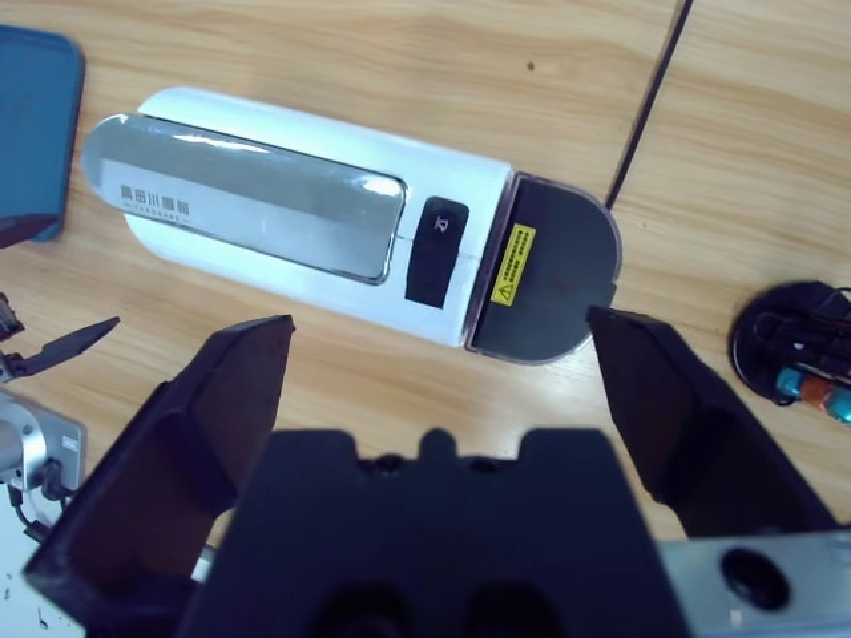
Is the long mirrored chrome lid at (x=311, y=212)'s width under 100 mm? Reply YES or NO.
YES
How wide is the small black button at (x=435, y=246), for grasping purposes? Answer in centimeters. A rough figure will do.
2 cm
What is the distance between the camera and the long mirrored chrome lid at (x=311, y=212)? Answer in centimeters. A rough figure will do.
19 cm
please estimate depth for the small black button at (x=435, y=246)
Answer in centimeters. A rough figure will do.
18 cm
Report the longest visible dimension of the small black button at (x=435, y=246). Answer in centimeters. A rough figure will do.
5 cm
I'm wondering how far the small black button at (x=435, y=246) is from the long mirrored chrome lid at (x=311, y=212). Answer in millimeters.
62 mm
